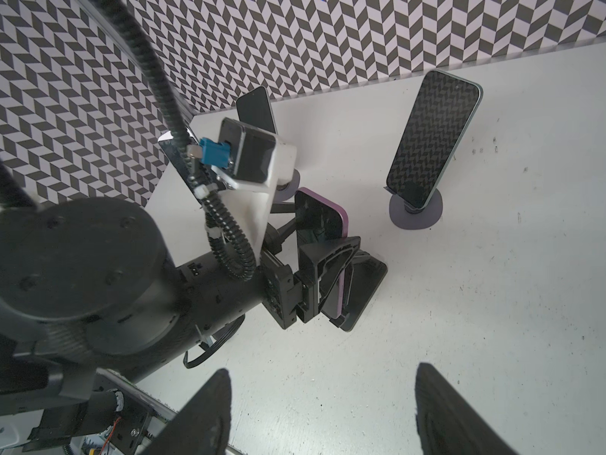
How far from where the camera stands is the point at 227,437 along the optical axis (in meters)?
0.08

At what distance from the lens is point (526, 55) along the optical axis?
469 mm

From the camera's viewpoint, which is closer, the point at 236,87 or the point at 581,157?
the point at 581,157

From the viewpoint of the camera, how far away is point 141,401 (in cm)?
46.1

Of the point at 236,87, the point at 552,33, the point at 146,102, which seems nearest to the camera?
the point at 552,33

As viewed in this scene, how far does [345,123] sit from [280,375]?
0.48 meters

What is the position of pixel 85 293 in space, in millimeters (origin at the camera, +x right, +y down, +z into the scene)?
(-85, 25, 102)

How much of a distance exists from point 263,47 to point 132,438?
2.645 feet

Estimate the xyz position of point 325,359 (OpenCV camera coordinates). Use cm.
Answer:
(3.4, 18.5, 36.6)

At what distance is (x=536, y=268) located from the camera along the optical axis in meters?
0.30

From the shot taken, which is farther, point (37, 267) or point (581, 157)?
point (581, 157)

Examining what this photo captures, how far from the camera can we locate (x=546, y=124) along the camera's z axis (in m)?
0.38

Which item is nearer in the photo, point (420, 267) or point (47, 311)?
point (47, 311)

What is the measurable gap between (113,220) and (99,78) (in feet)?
2.75

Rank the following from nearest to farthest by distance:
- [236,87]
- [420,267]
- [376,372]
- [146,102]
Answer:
[376,372], [420,267], [236,87], [146,102]

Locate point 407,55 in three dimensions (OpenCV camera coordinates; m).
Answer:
(0.226, -0.343, 0.544)

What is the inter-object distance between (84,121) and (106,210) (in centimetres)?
78.8

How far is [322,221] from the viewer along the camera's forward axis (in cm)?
25.2

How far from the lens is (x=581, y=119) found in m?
0.36

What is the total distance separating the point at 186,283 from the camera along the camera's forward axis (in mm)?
180

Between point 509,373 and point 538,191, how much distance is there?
237mm

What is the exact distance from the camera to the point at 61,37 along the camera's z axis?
25.71 inches

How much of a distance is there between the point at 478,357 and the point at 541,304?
9.6 cm
